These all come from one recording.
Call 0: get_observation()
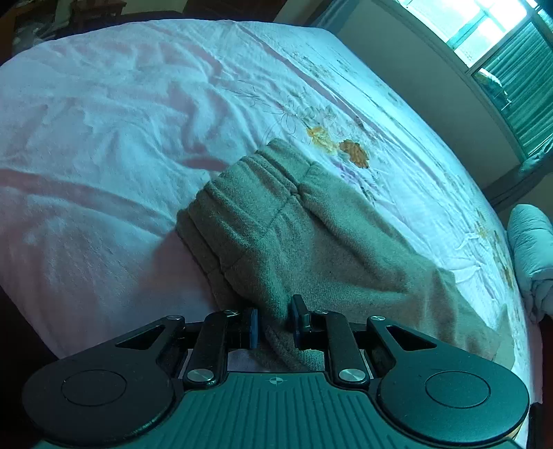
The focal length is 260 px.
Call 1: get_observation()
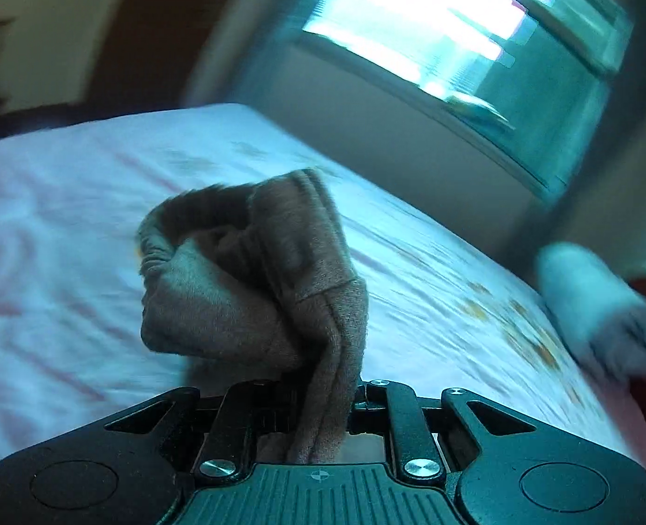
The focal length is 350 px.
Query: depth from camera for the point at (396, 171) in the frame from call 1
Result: 1682 millimetres
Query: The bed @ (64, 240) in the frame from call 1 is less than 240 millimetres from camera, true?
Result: nope
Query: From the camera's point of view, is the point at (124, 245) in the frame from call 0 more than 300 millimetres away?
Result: nope
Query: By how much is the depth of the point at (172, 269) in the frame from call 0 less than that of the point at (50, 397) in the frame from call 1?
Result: 26 millimetres
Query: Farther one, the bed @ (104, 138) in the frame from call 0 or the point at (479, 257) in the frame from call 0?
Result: the point at (479, 257) in the frame from call 0
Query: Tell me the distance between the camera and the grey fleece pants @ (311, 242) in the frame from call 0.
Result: 182 millimetres
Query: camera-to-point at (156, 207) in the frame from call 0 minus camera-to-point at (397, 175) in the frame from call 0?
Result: -262 millimetres
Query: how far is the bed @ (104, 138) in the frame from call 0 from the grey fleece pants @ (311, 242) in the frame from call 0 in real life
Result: 186 millimetres
